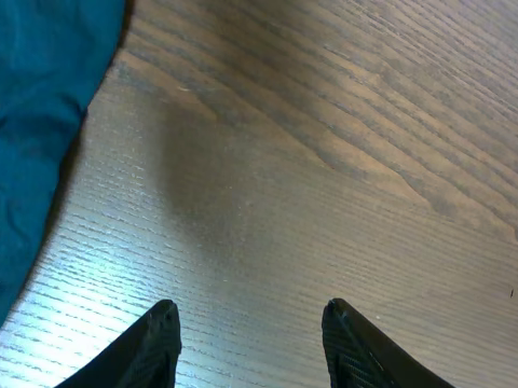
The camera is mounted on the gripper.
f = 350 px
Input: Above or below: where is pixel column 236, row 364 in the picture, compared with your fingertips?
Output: Below
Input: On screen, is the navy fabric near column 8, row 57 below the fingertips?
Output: No
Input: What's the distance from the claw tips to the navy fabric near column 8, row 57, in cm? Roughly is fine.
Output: About 16 cm
